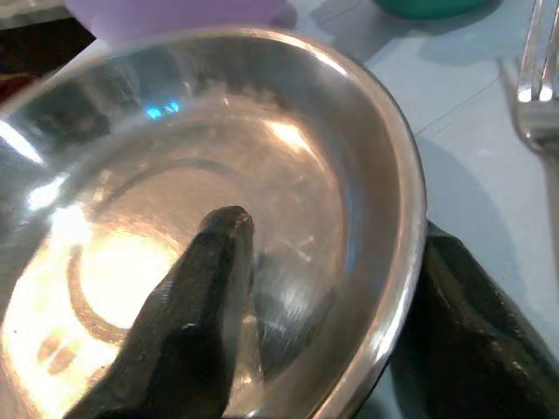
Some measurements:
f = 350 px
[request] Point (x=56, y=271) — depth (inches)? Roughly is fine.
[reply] Approx. 6 inches
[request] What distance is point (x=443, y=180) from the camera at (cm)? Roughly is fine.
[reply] Approx. 11 centimetres
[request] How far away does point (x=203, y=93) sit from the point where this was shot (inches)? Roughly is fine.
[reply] Approx. 6 inches
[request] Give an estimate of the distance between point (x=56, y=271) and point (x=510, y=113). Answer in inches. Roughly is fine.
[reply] Approx. 7 inches
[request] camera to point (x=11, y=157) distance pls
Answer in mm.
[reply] Approx. 163 millimetres
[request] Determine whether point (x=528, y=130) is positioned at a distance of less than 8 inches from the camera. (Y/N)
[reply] Y
